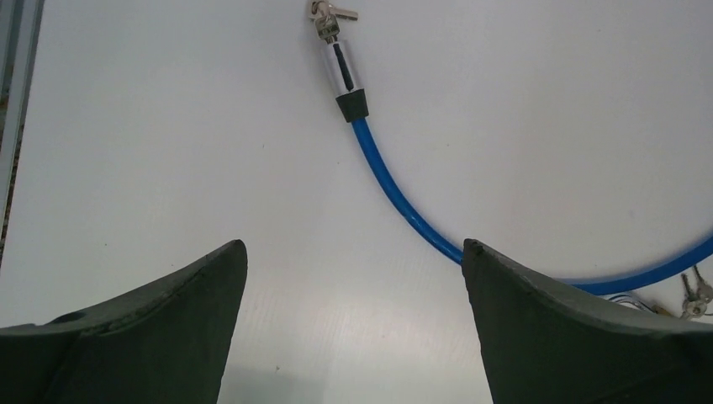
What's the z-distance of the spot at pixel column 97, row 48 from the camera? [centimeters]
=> 27.8 cm
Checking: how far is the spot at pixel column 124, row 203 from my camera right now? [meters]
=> 0.292 m
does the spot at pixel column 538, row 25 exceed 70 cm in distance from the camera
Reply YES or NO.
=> NO
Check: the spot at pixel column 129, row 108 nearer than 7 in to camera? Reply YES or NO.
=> NO
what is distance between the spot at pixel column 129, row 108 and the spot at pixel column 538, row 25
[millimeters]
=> 351 mm
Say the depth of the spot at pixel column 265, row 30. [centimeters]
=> 29.1 cm
